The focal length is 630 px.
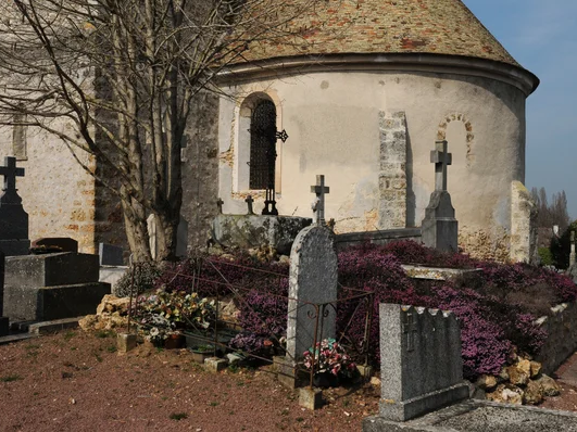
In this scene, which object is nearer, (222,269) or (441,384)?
(441,384)

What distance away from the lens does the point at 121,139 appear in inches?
400

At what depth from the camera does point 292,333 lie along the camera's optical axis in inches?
256

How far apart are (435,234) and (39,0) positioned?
30.1ft

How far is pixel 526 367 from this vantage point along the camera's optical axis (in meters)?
7.52

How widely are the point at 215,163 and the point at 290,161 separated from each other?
2.51 meters

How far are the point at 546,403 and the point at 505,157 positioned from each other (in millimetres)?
10095

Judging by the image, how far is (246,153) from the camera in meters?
17.3

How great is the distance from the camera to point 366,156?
50.7 ft

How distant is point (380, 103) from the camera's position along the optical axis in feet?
50.7

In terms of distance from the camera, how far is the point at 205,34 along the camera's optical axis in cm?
1013

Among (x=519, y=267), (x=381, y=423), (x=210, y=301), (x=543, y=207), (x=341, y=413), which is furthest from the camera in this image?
(x=543, y=207)

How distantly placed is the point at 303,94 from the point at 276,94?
830mm

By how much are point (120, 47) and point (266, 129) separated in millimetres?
7176

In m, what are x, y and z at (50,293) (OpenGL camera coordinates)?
(-3.32, -1.08, -8.90)

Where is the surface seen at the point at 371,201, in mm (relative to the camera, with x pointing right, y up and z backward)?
(2001, 355, -15337)

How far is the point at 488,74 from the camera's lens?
52.2 ft

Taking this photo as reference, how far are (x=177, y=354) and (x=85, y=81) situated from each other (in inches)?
358

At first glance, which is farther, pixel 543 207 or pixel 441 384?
pixel 543 207

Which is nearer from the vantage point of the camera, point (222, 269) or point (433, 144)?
point (222, 269)

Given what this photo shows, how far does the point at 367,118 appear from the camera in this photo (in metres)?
15.5

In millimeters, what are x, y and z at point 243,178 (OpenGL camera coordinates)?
(-1213, 1022, -17319)

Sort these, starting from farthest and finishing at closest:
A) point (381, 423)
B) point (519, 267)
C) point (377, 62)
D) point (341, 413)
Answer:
point (377, 62), point (519, 267), point (341, 413), point (381, 423)
